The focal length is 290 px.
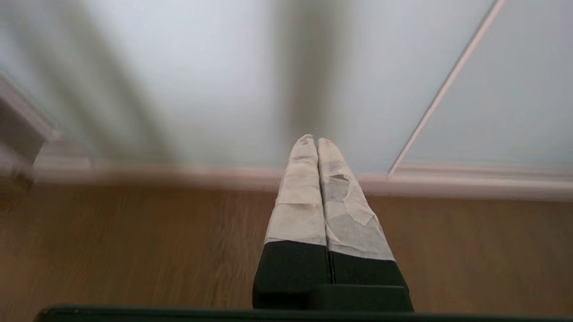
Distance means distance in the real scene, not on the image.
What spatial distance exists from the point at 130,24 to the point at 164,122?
23.5 cm

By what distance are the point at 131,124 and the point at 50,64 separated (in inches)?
7.08

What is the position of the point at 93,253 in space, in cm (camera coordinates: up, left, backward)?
(-23.8, 50.6, -73.9)

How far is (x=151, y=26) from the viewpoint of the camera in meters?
0.445

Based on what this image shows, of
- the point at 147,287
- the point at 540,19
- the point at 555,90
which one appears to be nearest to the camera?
the point at 540,19

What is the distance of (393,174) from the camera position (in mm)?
807

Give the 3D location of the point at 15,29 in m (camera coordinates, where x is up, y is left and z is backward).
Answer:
(0.209, 0.432, -0.453)

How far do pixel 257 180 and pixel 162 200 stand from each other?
11.01 inches

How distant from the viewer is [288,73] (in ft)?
1.704

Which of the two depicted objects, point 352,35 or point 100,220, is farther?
point 100,220

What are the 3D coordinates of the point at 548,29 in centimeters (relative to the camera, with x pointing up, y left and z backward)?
(20.6, -40.4, -45.0)

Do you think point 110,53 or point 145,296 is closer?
point 110,53

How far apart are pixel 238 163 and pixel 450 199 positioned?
25.52 inches

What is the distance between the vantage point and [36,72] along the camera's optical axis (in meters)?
0.524

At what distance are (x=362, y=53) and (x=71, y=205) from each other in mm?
858

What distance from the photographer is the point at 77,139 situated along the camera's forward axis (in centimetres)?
69.6

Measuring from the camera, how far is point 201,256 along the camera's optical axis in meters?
0.752

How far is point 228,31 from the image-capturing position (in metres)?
0.451

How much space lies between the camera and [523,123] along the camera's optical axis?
2.066 ft

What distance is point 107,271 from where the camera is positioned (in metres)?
0.718

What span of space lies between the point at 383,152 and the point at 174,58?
0.510m

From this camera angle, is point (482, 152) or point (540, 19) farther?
point (482, 152)

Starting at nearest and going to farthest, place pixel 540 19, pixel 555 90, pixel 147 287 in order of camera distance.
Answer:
pixel 540 19 < pixel 555 90 < pixel 147 287
